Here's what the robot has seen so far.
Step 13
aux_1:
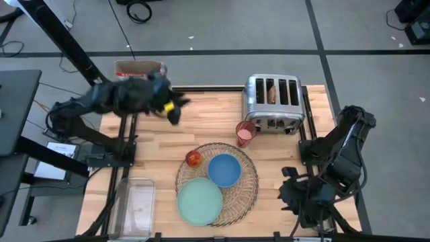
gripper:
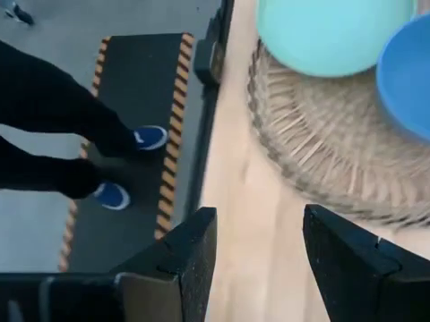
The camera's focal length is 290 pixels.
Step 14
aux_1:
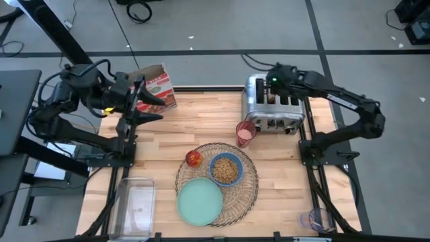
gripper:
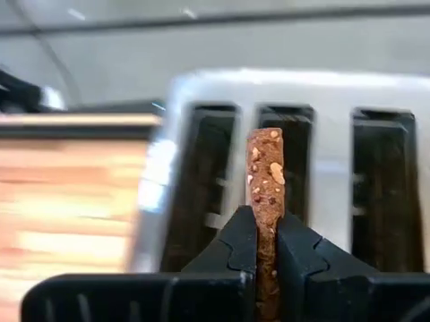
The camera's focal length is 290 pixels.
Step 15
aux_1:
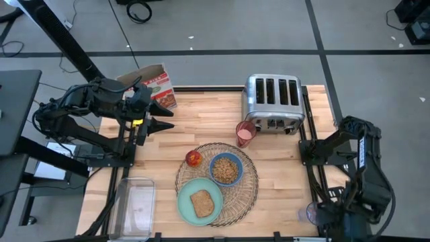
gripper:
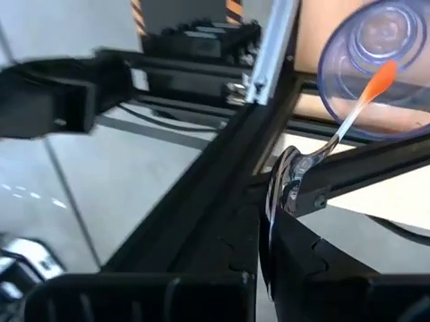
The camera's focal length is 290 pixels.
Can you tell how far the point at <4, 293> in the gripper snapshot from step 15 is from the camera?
About 316.7 centimetres

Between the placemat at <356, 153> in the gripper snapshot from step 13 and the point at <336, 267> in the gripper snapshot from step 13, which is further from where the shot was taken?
The placemat at <356, 153> in the gripper snapshot from step 13

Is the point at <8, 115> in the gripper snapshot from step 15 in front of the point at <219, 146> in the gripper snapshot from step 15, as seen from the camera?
No

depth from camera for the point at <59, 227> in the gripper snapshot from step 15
About 308.2 centimetres

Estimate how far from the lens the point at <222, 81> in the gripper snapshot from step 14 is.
About 21.6 centimetres

